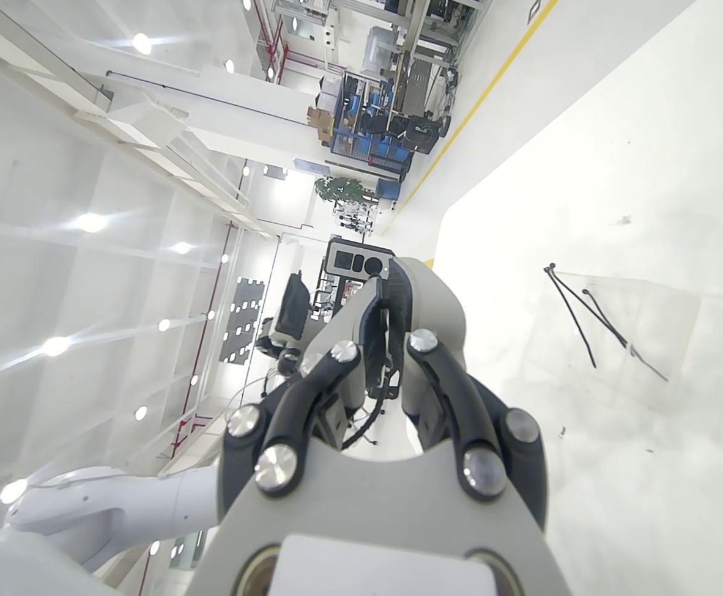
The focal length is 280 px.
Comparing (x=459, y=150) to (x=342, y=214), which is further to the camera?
(x=342, y=214)

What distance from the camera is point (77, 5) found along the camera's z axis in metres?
3.193

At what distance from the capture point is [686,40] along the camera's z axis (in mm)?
190

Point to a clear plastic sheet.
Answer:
(660,316)

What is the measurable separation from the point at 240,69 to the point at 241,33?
67.9 cm

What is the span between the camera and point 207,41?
4.596 metres

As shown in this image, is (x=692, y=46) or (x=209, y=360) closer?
(x=692, y=46)

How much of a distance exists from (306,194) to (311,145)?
227.5 cm

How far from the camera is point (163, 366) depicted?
6.015 meters

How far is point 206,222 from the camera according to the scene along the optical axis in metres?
6.448

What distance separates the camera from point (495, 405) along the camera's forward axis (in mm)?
76

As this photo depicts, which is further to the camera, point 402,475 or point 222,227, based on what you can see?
point 222,227

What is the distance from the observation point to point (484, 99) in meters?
2.248

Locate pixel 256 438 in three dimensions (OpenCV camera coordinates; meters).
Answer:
(-0.025, 0.033, 0.071)

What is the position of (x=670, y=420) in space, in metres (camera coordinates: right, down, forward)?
(0.211, 0.082, 0.176)

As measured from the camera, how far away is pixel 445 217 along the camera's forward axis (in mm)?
717

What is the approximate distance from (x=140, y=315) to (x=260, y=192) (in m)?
3.801

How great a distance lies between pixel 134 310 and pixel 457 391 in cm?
641.3
